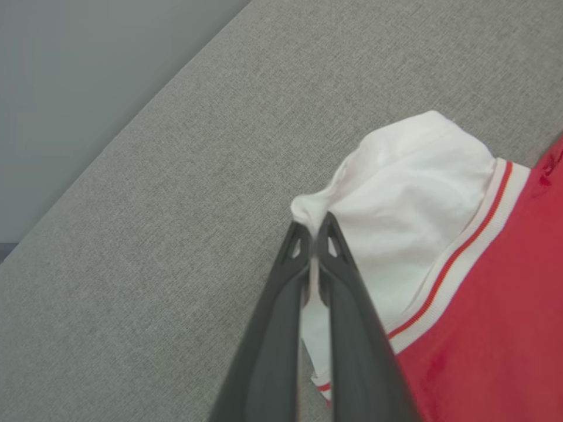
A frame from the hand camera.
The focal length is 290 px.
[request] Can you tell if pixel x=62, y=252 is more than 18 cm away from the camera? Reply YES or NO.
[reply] YES
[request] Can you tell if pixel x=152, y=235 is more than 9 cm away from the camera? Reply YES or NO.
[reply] YES
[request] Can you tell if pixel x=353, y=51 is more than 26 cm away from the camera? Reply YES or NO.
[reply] NO
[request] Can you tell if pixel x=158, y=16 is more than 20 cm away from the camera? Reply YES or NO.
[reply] YES
